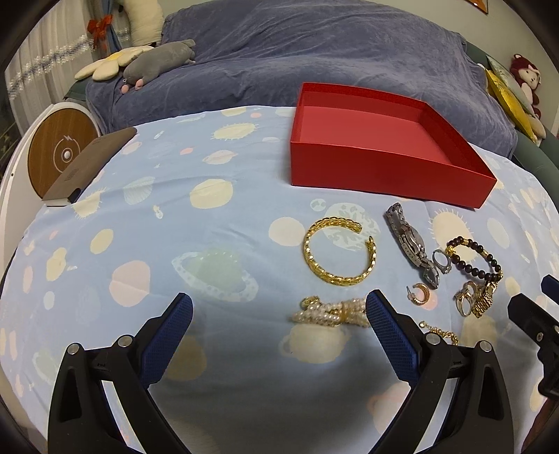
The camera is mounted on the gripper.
- Which is farther out, pixel [440, 201] or pixel [268, 275]?
- Pixel [440, 201].
- depth of pixel [351, 164]
I need it in inches.
- 7.0 inches.
- Let me know the depth of pixel [329, 171]. I need it in inches.
- 7.5 inches.
- Taking pixel [435, 336] as the closer one, how much farther is pixel [224, 167] (inches)?
- 6.6 inches.
- What's the z-distance of pixel [126, 242] from the camera (inches)?
- 6.8 inches.
